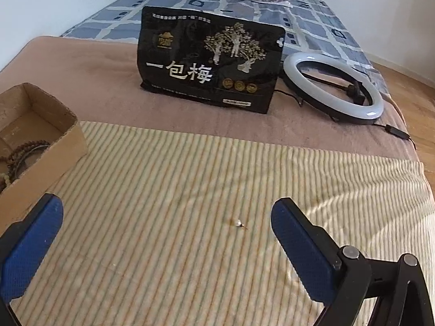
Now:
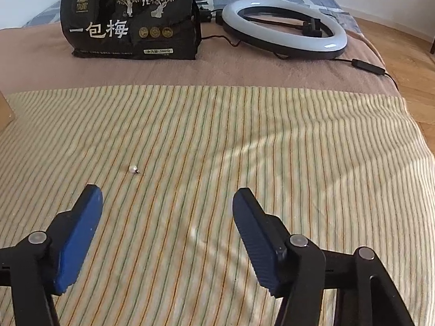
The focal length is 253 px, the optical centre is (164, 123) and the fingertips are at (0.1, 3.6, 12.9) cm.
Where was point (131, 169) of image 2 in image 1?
[235, 223]
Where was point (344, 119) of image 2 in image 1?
[382, 182]
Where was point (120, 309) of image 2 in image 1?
out of view
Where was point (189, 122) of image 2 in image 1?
[276, 181]
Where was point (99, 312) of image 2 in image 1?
out of view
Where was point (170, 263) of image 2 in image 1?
[273, 301]
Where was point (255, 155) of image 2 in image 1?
[326, 212]
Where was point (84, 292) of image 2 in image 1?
out of view
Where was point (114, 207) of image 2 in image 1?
[225, 257]
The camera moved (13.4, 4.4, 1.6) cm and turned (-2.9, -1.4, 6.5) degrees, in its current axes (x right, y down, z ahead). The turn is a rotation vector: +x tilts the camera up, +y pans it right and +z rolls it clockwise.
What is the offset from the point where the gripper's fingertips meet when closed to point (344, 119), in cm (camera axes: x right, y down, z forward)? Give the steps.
Match in image 1: (382, 182)
Lens distortion: too large to triangulate
Depth by eye ≈ 25.5 cm
Right of the camera ≈ 22.3 cm
Down from the camera ≈ -0.5 cm
Offset = (right, down, depth) - fingertips = (22.3, -0.5, 25.5) - (0.1, 3.6, 12.9) = (22.2, -4.1, 12.6) cm
Between the fingers? no
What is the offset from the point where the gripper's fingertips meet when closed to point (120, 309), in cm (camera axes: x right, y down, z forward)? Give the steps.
Match in image 1: out of view, so can't triangulate
Depth by eye ≈ 16.1 cm
Right of the camera ≈ -3.5 cm
Down from the camera ≈ 15.1 cm
Offset = (right, down, depth) - fingertips = (-3.5, 15.1, 16.1) - (0.1, 3.6, 12.9) = (-3.6, 11.5, 3.2) cm
Between the fingers? no
